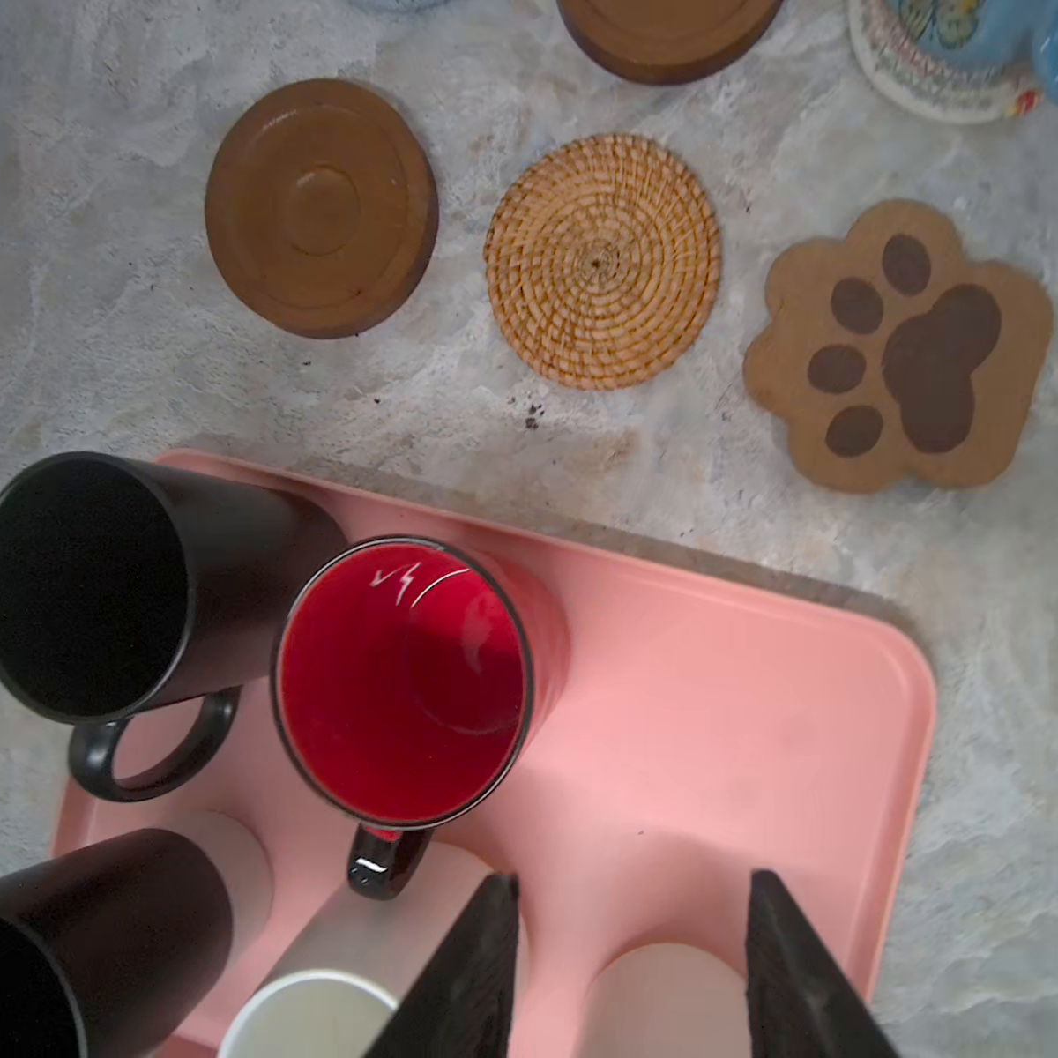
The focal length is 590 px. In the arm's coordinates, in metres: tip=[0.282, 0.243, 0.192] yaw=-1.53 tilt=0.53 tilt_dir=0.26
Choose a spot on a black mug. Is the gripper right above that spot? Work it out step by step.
Black mug: at (140, 575)
Going straight down, the gripper lands at: (659, 708)
Gap right in the picture ≈ -0.207 m
Gap up in the picture ≈ 0.056 m
Picture right, in the arm's axes = (cos(yaw), sin(yaw)) = (cos(-1.53), sin(-1.53)) = (0.041, -0.999)
Picture up, in the arm's axes = (-sin(yaw), cos(yaw)) = (0.999, 0.041)
Move = gap right · picture right + gap up · picture up = -0.207 · (0.041, -0.999) + 0.056 · (0.999, 0.041) = (0.047, 0.209) m
Target = tip + move = (0.282, 0.243) + (0.047, 0.209) = (0.329, 0.452) m
Distance to move = √(0.047² + 0.209²) = 0.214 m
Lined up (within 0.02 m)? 0.214 ≥ 0.02, so no
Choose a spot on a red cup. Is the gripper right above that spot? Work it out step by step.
Red cup: at (422, 641)
Going straight down, the gripper lands at: (659, 708)
Gap right in the picture ≈ -0.108 m
Gap up in the picture ≈ 0.028 m
Picture right, in the arm's axes = (cos(yaw), sin(yaw)) = (cos(-1.53), sin(-1.53)) = (0.041, -0.999)
Picture up, in the arm's axes = (-sin(yaw), cos(yaw)) = (0.999, 0.041)
Move = gap right · picture right + gap up · picture up = -0.108 · (0.041, -0.999) + 0.028 · (0.999, 0.041) = (0.024, 0.109) m
Target = tip + move = (0.282, 0.243) + (0.024, 0.109) = (0.306, 0.352) m
Distance to move = √(0.024² + 0.109²) = 0.112 m
Lined up (within 0.02 m)? 0.112 ≥ 0.02, so no
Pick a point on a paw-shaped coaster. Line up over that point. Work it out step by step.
Paw-shaped coaster: at (898, 350)
Going straight down, the gripper lands at: (659, 708)
Gap right in the picture ≈ 0.105 m
Gap up in the picture ≈ 0.147 m
Picture right, in the arm's axes = (cos(yaw), sin(yaw)) = (cos(-1.53), sin(-1.53)) = (0.041, -0.999)
Picture up, in the arm's axes = (-sin(yaw), cos(yaw)) = (0.999, 0.041)
Move = gap right · picture right + gap up · picture up = 0.105 · (0.041, -0.999) + 0.147 · (0.999, 0.041) = (0.151, -0.099) m
Target = tip + move = (0.282, 0.243) + (0.151, -0.099) = (0.433, 0.144) m
Distance to move = √(0.151² + (-0.099)²) = 0.181 m
Lined up to begin with (within 0.02 m)? 0.181 ≥ 0.02, so no
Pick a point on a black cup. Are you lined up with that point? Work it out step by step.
Black cup: at (63, 960)
Going straight down, the gripper lands at: (659, 708)
Gap right in the picture ≈ -0.189 m
Gap up in the picture ≈ -0.062 m
Picture right, in the arm's axes = (cos(yaw), sin(yaw)) = (cos(-1.53), sin(-1.53)) = (0.041, -0.999)
Picture up, in the arm's axes = (-sin(yaw), cos(yaw)) = (0.999, 0.041)
Move = gap right · picture right + gap up · picture up = -0.189 · (0.041, -0.999) + (-0.062) · (0.999, 0.041) = (-0.070, 0.186) m
Target = tip + move = (0.282, 0.243) + (-0.070, 0.186) = (0.212, 0.429) m
Distance to move = √((-0.070)² + 0.186²) = 0.199 m
Lined up (within 0.02 m)? 0.199 ≥ 0.02, so no
